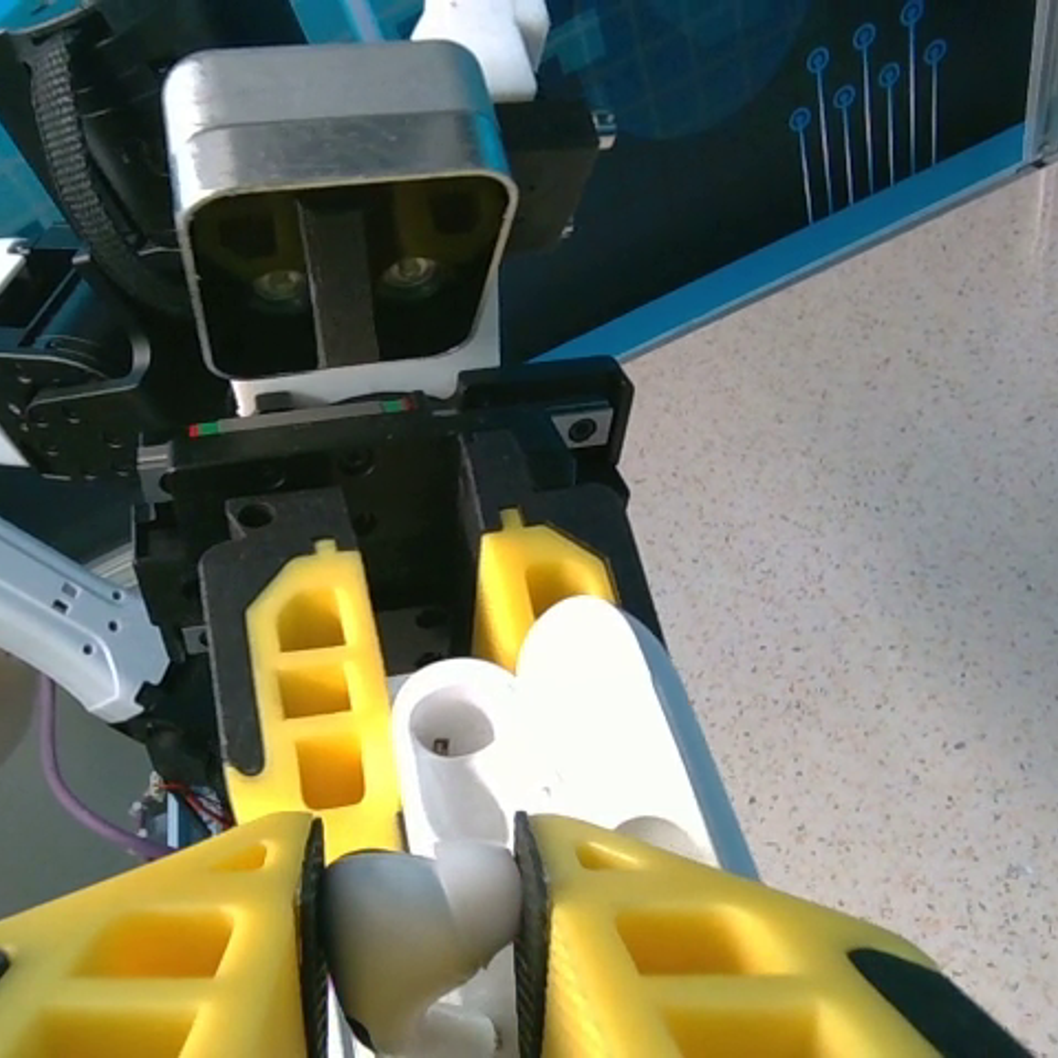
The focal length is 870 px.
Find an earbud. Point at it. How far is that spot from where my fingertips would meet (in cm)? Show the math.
Where the fingertips would meet: pixel (421, 858), depth ≈ 9.3 cm
Earbud: pixel (413, 924), depth ≈ 8.0 cm
Ahead = object depth - fingertip depth = 8.0 - 9.3 = -1.3 cm
Right of the fingertips ≈ -0.1 cm
Down from the fingertips ≈ 0.2 cm
Distance = √(ahead² + right² + down²) = √((-1.3)² + (-0.1)² + 0.2²) = 1.3 cm
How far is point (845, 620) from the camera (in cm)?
50.3
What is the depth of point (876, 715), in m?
0.462
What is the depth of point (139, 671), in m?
0.463
